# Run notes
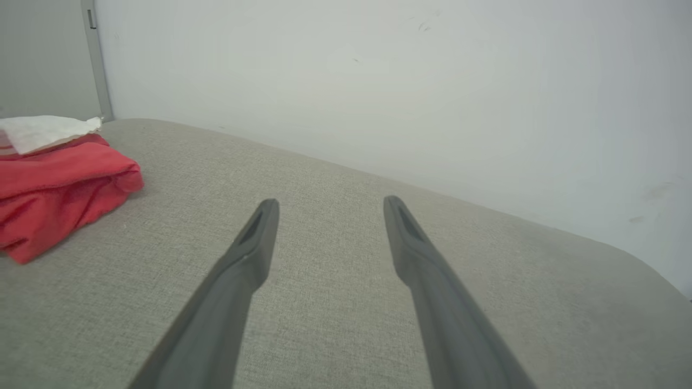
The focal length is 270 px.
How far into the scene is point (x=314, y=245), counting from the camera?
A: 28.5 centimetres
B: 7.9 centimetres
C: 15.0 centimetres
A
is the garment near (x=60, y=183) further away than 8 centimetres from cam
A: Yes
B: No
A
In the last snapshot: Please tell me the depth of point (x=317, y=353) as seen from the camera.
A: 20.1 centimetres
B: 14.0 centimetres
A
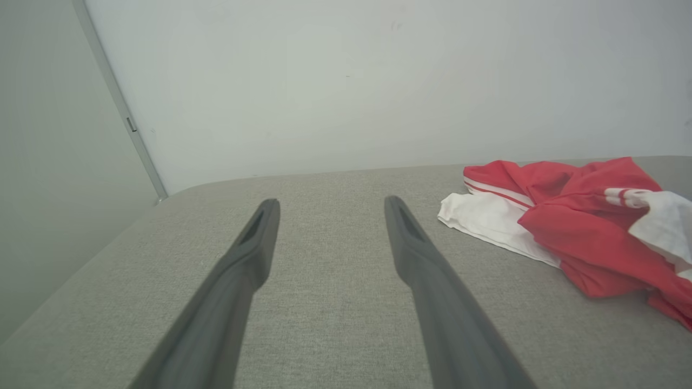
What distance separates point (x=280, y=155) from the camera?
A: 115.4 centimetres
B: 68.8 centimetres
B
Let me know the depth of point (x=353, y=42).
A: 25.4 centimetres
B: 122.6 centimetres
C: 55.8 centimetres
C
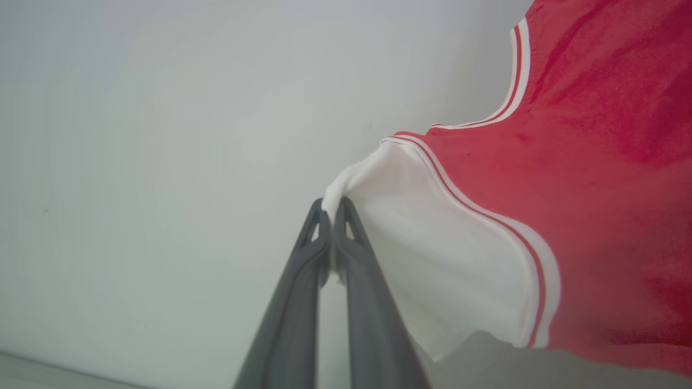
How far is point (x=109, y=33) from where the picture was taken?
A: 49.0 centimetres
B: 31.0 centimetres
B
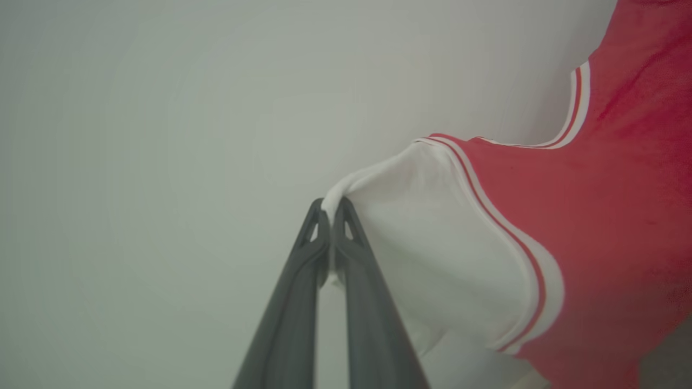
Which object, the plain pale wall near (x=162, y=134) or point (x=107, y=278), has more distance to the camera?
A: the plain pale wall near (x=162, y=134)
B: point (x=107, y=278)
B
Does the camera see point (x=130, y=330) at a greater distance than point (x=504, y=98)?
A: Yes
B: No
A
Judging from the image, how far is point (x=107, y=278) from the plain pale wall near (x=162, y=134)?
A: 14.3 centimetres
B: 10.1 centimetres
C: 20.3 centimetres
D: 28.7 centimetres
C
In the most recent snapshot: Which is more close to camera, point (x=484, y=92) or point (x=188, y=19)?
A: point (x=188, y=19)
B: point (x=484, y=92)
A
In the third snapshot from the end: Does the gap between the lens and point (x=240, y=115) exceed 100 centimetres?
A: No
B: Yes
A
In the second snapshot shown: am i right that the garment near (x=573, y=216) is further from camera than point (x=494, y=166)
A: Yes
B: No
B
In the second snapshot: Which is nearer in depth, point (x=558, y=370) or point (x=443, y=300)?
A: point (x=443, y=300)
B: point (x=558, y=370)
A
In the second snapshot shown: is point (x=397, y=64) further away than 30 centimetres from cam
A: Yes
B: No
A
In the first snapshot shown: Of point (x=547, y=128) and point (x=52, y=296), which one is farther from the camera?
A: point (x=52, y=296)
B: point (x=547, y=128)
B
